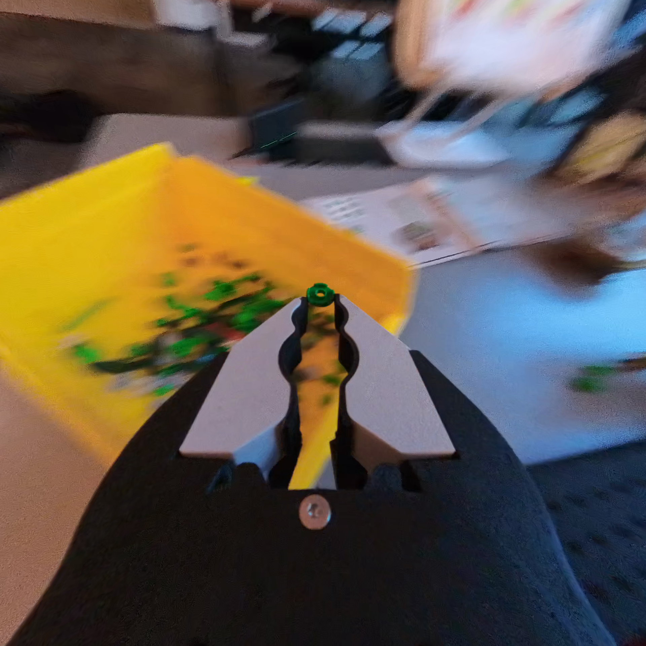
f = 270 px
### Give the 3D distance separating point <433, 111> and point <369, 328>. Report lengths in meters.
2.600 meters

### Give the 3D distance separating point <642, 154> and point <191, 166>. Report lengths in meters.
0.708 meters

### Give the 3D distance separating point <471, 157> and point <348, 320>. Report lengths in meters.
0.643 meters

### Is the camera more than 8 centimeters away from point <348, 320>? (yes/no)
yes

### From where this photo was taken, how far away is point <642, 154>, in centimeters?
45.7 centimeters

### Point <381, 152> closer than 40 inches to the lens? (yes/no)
yes

